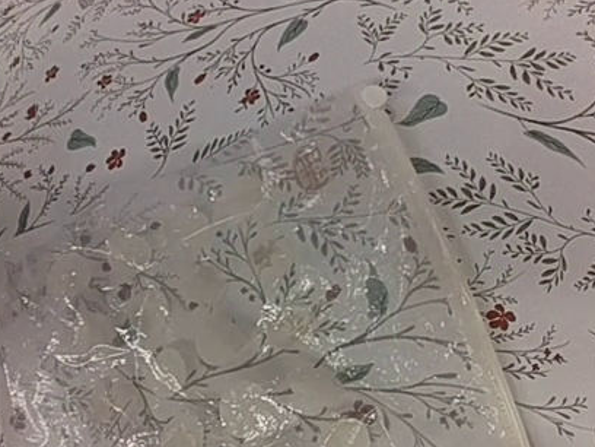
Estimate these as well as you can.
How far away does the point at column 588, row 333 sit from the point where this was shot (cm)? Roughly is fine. 23 cm from the camera.
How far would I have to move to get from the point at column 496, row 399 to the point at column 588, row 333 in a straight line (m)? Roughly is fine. Looks like 0.06 m.
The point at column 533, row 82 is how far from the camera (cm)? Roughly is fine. Around 28 cm.
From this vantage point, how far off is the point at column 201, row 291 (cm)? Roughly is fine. About 29 cm from the camera.
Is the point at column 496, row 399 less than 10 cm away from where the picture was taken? no
